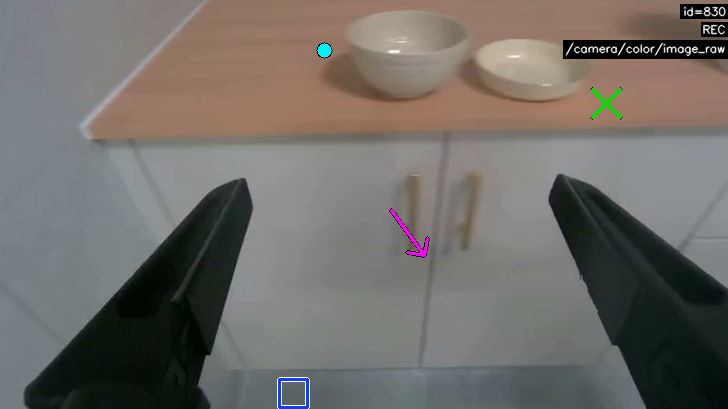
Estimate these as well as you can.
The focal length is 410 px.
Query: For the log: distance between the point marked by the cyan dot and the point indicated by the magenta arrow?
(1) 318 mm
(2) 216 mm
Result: 1
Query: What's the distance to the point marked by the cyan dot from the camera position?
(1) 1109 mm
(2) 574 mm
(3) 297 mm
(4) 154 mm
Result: 2
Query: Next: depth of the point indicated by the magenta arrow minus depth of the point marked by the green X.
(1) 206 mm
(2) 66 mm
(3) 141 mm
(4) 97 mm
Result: 3
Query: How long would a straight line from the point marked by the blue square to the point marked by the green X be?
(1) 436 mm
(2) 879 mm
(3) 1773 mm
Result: 2
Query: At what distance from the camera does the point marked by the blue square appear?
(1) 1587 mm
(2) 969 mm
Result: 2
